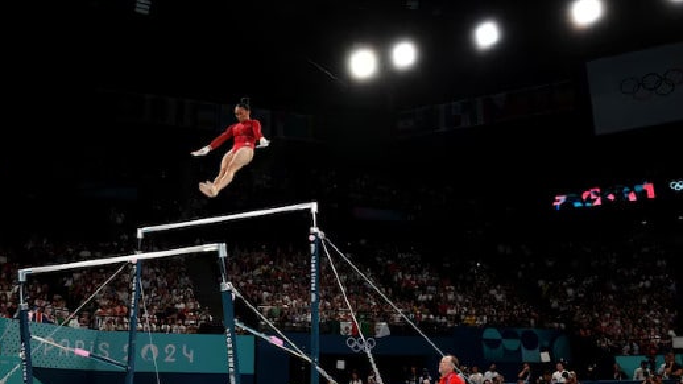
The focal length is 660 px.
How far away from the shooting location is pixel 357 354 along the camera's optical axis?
24971 millimetres

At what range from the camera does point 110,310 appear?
2131cm

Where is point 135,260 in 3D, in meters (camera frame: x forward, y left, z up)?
(9.10, 2.87, -0.95)

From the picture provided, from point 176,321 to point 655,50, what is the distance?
19.1m

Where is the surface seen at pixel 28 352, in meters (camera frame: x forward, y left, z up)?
(8.55, 4.12, -2.12)

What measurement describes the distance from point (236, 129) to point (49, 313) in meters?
12.7

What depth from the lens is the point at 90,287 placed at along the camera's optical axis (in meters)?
22.6

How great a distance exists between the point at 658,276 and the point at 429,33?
15.5 m

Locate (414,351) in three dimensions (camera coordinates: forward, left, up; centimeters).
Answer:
(2503, -276, -603)

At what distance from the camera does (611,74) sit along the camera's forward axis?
2423 centimetres

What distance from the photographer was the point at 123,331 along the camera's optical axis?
20.7 metres

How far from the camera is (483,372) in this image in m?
24.7

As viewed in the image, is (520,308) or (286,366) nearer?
(286,366)

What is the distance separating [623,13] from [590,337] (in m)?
12.8

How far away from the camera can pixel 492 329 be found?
25.6 metres

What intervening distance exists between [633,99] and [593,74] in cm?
164

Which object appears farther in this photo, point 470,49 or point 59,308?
point 470,49

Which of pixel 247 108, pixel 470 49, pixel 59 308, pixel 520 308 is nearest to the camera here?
pixel 247 108

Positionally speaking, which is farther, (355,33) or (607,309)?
(607,309)

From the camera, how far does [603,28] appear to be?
22.5 metres

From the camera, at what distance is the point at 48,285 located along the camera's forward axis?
22.6m

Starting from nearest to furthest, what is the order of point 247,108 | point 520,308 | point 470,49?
1. point 247,108
2. point 470,49
3. point 520,308

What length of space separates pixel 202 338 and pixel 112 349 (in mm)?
2974
